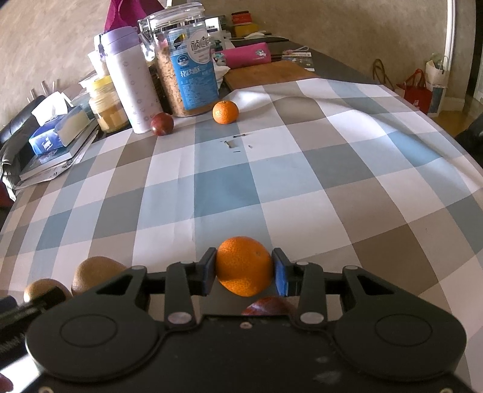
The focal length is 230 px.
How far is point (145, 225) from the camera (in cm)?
20.9
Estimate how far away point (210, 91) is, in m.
0.34
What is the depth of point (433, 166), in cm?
20.5
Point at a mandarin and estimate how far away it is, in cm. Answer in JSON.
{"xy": [244, 265], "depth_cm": 11.6}
